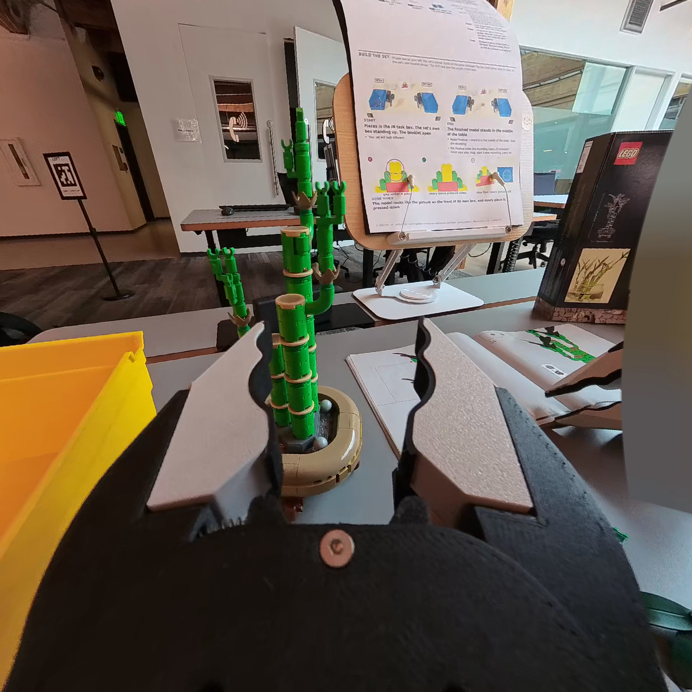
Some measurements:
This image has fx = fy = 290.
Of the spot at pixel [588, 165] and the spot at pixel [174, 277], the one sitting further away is the spot at pixel [174, 277].
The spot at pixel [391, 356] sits 0.40 meters from the camera.
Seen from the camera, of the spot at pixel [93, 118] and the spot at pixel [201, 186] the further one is the spot at pixel [93, 118].
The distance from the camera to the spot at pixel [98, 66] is 4.72 meters.
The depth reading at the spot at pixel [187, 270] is 3.53 meters.
